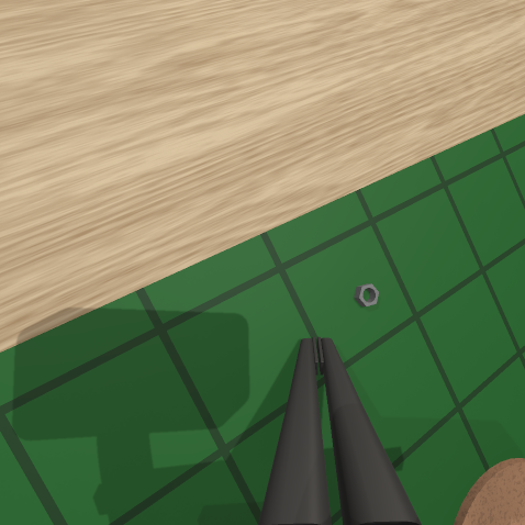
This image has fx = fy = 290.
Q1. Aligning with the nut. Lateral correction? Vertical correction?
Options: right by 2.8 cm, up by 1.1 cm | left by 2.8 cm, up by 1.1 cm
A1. right by 2.8 cm, up by 1.1 cm

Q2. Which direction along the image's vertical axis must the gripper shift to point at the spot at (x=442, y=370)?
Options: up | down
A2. down

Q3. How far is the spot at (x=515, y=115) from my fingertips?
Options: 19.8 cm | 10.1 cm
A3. 19.8 cm

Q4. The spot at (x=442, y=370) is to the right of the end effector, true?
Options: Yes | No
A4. Yes

